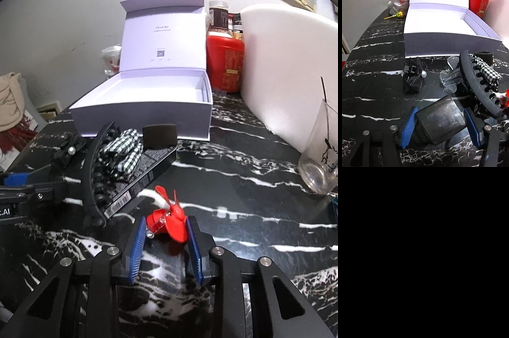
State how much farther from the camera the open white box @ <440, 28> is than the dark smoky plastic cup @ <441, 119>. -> 0.16 m.
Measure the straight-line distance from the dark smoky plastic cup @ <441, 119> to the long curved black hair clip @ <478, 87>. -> 0.07 m.
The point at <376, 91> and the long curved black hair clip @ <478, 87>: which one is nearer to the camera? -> The long curved black hair clip @ <478, 87>.
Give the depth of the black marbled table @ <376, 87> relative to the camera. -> 0.16 m.
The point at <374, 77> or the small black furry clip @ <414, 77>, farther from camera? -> The point at <374, 77>.
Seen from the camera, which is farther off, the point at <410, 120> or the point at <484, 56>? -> The point at <484, 56>.
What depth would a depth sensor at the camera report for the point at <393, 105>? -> 0.14 m.
